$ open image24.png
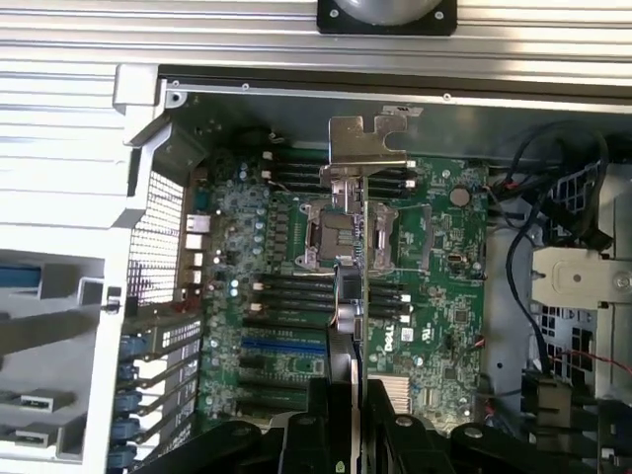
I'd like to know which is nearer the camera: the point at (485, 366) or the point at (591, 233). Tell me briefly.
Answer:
The point at (591, 233) is closest.
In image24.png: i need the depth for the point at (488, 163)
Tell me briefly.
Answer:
Around 39.9 centimeters.
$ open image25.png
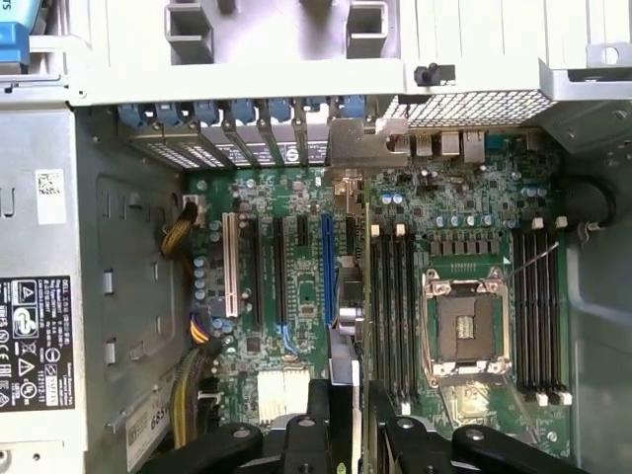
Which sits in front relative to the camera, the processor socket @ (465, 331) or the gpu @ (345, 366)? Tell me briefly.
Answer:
The gpu, it seems.
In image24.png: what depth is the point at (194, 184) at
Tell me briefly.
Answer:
Depth: 40.2 centimeters.
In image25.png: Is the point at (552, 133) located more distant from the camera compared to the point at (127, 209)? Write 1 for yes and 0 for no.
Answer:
1
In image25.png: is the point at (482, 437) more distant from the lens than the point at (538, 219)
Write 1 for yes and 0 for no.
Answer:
0
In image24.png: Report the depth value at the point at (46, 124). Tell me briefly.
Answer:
45.8 centimeters or so.
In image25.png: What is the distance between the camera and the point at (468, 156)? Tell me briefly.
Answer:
It's about 30.3 centimeters away.
